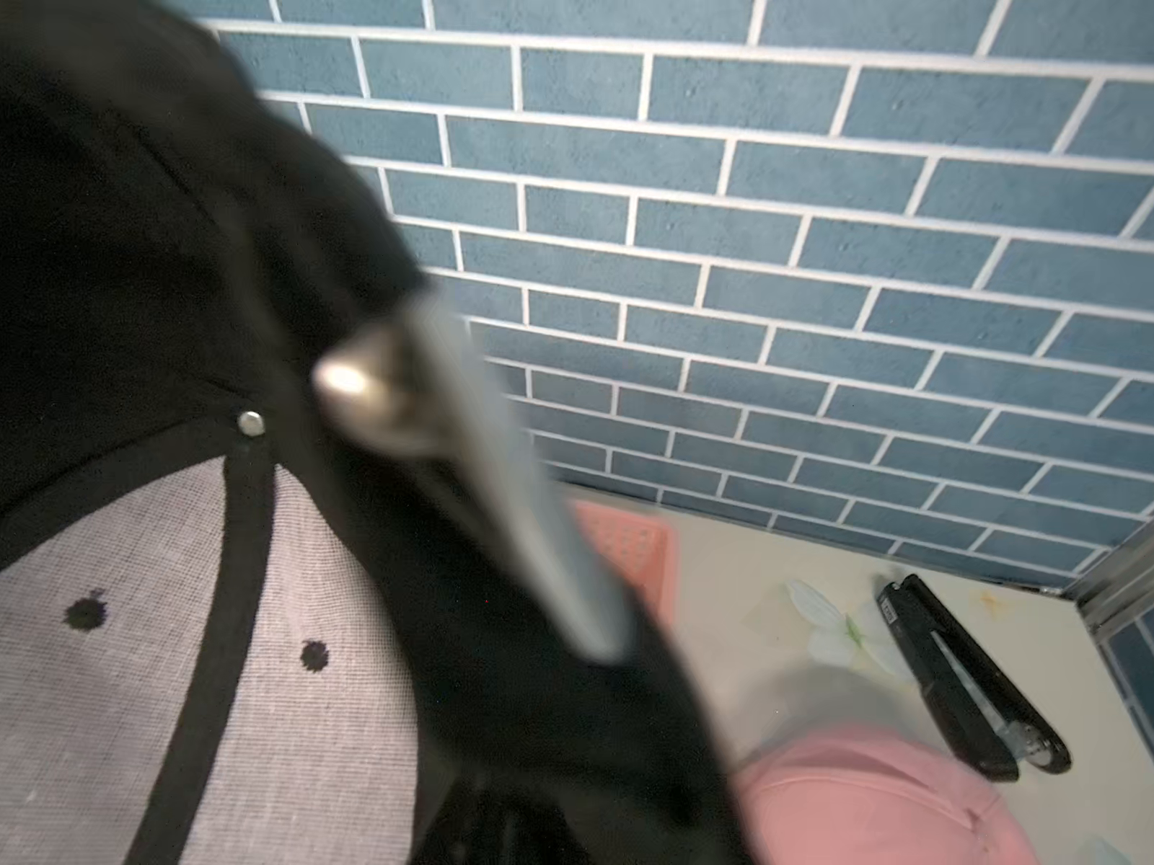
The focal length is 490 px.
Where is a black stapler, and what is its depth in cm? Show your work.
Position in the image: (969, 673)
Endpoints: (931, 717), (994, 661)
Apparent size = sqrt((994 - 931)**2 + (717 - 661)**2) = 84 px
Actual size ~ 6.4 cm
Depth = focal length * actual size / apparent size = 490 * 6.4 / 84 = 37.3 cm
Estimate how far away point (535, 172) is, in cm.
39.1
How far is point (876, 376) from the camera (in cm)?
41.0
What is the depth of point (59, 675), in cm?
12.0
